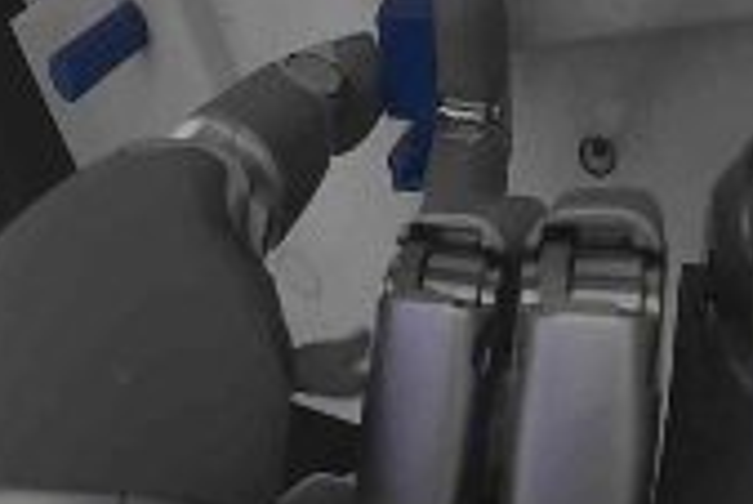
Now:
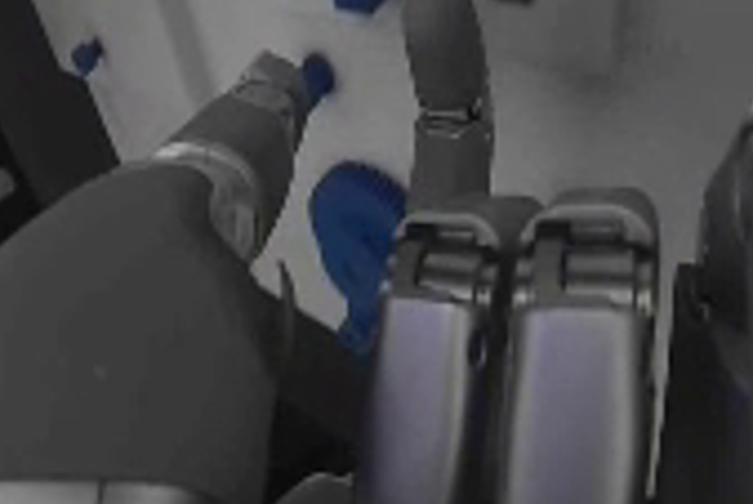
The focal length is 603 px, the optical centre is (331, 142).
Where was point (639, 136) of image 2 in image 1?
out of view
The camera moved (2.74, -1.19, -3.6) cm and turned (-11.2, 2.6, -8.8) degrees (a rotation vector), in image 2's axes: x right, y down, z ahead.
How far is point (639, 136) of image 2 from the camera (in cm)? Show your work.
Same point in image 1: out of view, so can't triangulate
Depth by eye ~ 13.7 cm
